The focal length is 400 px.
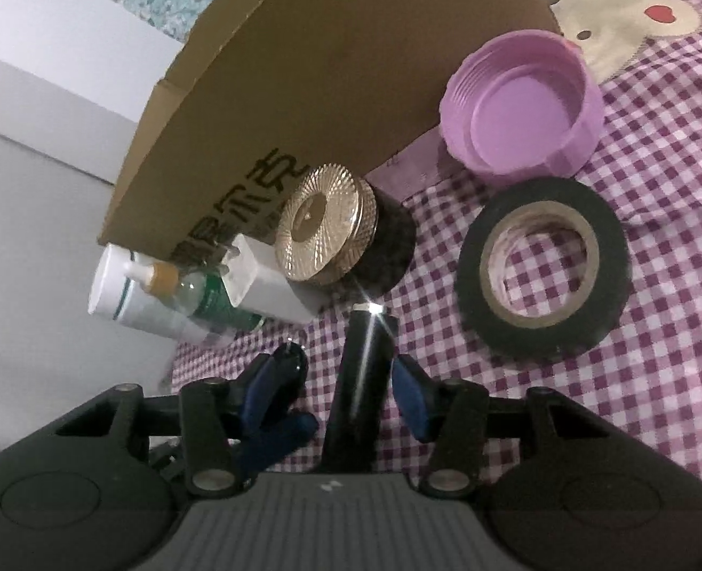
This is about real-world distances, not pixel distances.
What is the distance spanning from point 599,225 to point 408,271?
0.098 m

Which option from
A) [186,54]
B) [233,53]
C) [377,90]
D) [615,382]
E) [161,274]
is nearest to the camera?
[615,382]

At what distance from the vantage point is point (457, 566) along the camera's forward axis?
3.8 centimetres

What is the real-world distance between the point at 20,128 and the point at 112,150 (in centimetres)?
32.7

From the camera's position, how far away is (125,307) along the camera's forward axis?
0.235 m

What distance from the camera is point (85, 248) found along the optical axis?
1.016m

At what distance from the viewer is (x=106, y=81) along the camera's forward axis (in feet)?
2.901

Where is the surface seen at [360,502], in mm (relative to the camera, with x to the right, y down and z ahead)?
(2, 31, 51)

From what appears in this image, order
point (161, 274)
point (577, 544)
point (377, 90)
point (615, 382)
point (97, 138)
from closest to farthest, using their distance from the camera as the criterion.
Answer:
point (577, 544) → point (615, 382) → point (377, 90) → point (161, 274) → point (97, 138)

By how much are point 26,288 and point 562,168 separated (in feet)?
3.945

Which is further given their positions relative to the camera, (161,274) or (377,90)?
(161,274)

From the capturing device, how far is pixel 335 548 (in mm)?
42

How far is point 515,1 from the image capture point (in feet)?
0.453

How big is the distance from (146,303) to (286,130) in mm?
146

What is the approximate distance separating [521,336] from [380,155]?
14.0cm

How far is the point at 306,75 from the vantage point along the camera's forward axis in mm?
169

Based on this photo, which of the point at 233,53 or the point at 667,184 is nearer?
the point at 667,184

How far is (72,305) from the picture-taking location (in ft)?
3.100

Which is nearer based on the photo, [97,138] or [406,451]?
[406,451]

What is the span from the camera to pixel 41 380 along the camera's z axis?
2.643ft

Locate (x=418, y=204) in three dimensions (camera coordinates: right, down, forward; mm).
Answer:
(35, -42, 204)

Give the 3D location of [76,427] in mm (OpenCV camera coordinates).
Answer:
(-58, 31, 66)

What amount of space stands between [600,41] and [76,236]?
4.203 ft
